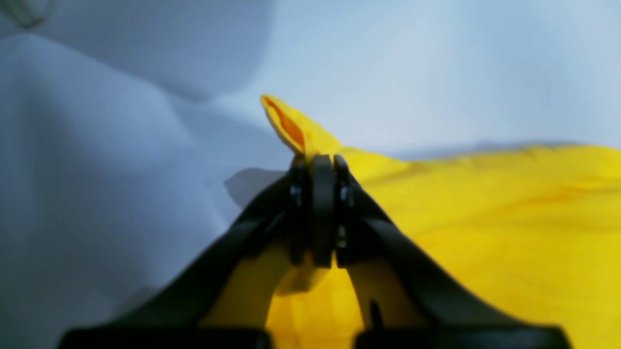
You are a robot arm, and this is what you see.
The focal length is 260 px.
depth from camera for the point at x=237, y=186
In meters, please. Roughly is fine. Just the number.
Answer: 0.18
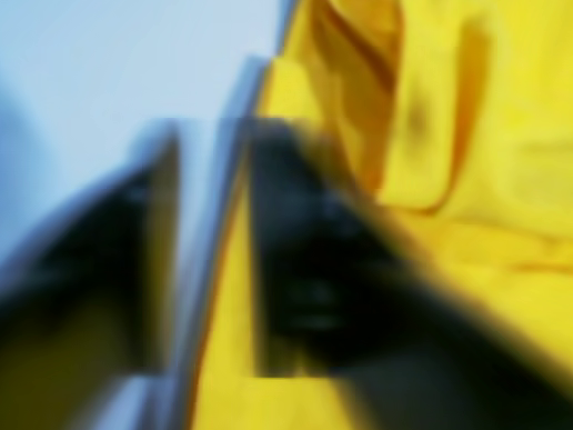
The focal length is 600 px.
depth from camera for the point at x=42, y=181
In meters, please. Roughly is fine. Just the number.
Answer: 0.18
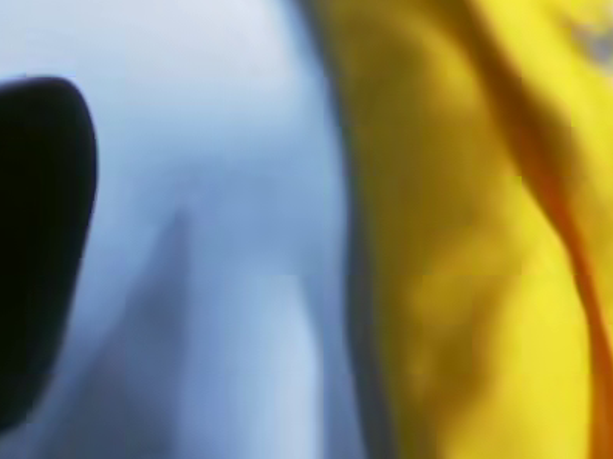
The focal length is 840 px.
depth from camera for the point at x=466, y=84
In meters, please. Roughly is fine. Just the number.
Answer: 0.16
